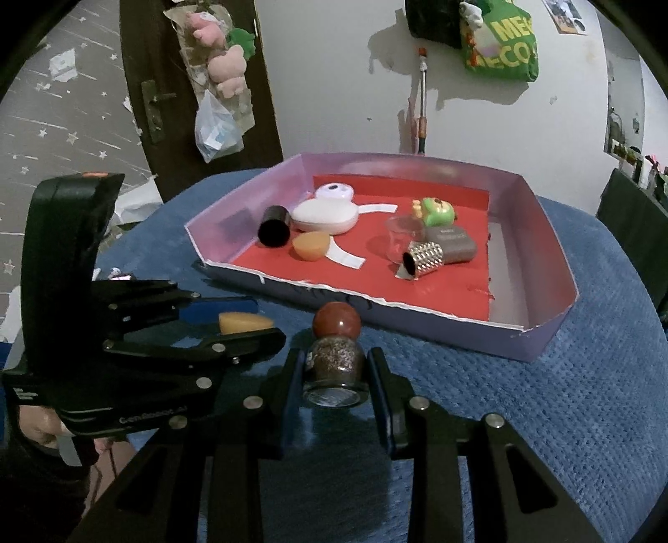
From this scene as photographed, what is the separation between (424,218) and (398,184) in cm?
9.2

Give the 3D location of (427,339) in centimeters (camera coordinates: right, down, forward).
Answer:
(6.6, 3.5, 17.1)

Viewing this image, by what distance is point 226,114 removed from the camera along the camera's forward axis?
29.54 inches

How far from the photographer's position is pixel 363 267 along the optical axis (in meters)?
0.24

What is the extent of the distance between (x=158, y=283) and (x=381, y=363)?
6.19 inches

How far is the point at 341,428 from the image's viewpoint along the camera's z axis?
0.447 ft

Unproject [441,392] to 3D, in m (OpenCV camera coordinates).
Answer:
(0.067, 0.064, 0.142)

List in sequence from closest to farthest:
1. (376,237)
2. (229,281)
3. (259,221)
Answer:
(229,281) < (376,237) < (259,221)

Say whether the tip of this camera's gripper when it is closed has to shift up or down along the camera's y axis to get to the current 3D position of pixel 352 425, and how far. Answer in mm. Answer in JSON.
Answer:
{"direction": "down", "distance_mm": 43}

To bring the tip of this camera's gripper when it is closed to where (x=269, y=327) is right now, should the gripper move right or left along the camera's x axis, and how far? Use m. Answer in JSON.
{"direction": "left", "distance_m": 0.041}

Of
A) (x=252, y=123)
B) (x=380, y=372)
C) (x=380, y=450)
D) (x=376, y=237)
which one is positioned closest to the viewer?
(x=380, y=372)

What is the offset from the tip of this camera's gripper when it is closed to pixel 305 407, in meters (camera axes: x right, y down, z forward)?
(-0.019, 0.037, 0.019)

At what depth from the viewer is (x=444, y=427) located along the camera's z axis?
0.06 metres

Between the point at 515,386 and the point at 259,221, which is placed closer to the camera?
the point at 515,386

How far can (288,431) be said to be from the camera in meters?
0.07

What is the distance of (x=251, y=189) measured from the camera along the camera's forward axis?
27.8cm

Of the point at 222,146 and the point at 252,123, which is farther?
the point at 252,123

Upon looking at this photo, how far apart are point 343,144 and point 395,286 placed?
4.044ft

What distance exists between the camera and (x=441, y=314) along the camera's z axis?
14.0cm

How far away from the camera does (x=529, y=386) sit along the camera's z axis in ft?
0.42

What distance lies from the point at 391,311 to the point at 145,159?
0.88 meters

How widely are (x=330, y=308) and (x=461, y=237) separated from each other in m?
0.16

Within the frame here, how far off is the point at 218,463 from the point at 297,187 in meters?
0.37

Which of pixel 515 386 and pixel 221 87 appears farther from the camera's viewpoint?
pixel 221 87

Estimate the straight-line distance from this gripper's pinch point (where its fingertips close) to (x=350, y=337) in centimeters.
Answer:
1.5

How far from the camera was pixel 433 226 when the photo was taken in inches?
9.45

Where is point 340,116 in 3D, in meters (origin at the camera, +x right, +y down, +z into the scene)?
(0.025, -0.873, 1.072)
